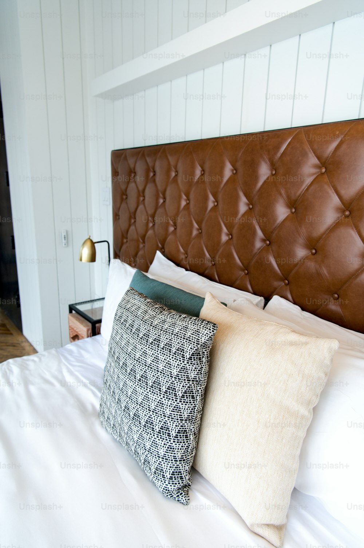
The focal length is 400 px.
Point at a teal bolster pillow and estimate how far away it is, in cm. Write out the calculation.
Pixel: (167, 295)
Edge pixels: (132, 279), (200, 309)
Size in the image = sqrt((200 - 132)^2 + (309 - 279)^2) = 74 px
Actual size ≈ 22.5 cm
Depth = focal length * actual size / size in the image = 400 * 22.5 / 74 = 121.6 cm
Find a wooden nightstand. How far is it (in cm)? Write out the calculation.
Pixel: (84, 319)
Edge pixels: (71, 342), (97, 298)
Size in the image = sqrt((97 - 71)^2 + (342 - 298)^2) = 51 px
Actual size ≈ 23.6 cm
Depth = focal length * actual size / size in the image = 400 * 23.6 / 51 = 185.1 cm
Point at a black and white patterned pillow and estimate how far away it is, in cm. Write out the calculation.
Pixel: (156, 387)
Edge pixels: (146, 297), (166, 496)
Size in the image = sqrt((166 - 146)^2 + (496 - 297)^2) = 200 px
Actual size ≈ 46.8 cm
Depth = focal length * actual size / size in the image = 400 * 46.8 / 200 = 93.6 cm
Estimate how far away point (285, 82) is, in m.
1.214
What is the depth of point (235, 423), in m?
0.891
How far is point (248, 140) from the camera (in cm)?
126.6
